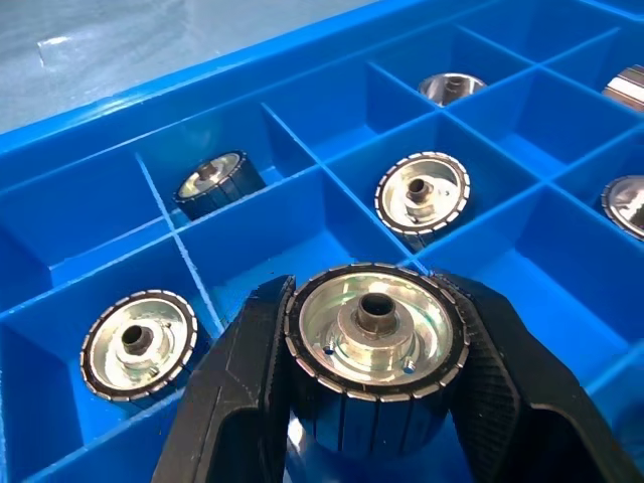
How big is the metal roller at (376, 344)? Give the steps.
Physical size: about 3.8 cm
Endpoints: (376, 264), (376, 456)
Size in the image = 456 - 264 = 192 px
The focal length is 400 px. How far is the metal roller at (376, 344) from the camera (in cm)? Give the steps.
Distance = focal length * physical size / size in the image = 400 * 3.8 / 192 = 7.9 cm
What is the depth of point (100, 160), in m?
0.147
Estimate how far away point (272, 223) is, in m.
0.151
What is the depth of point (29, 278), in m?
0.148
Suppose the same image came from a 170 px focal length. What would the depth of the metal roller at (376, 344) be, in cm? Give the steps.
Distance = focal length * physical size / size in the image = 170 * 3.8 / 192 = 3.4 cm
